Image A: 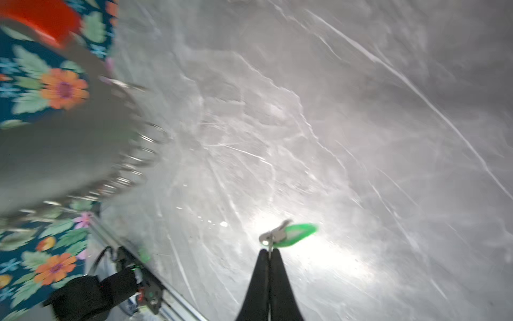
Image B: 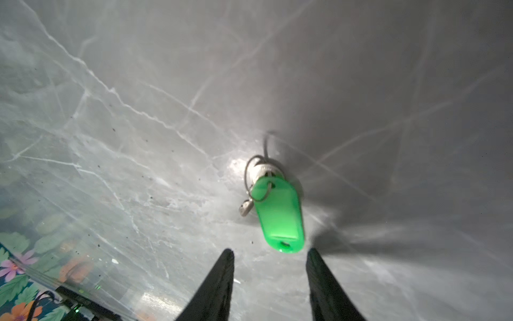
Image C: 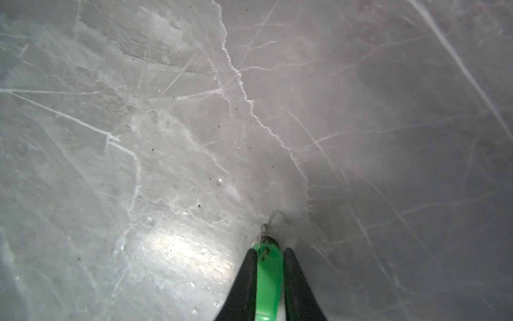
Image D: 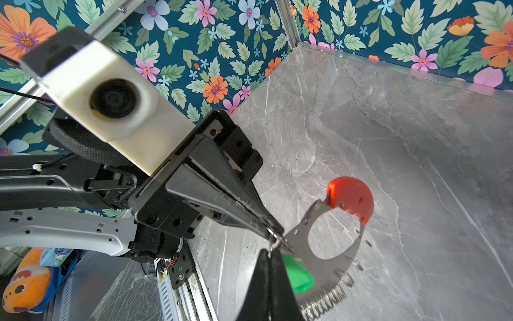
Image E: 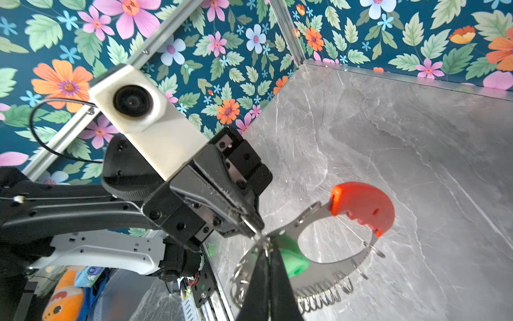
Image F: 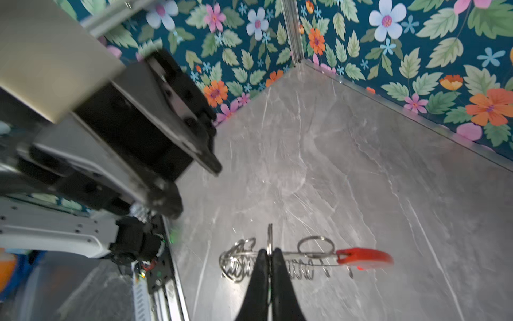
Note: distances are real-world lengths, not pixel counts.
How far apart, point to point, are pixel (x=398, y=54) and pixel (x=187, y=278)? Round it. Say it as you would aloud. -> Seventy-four centimetres.
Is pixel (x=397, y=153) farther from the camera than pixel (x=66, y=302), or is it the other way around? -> Pixel (x=66, y=302).
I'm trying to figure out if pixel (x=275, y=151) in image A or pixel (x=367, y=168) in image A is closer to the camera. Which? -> Pixel (x=367, y=168) in image A.
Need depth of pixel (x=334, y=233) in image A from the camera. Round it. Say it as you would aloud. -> Twenty-four centimetres.
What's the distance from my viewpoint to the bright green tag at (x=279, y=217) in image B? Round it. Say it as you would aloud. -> Nine centimetres.
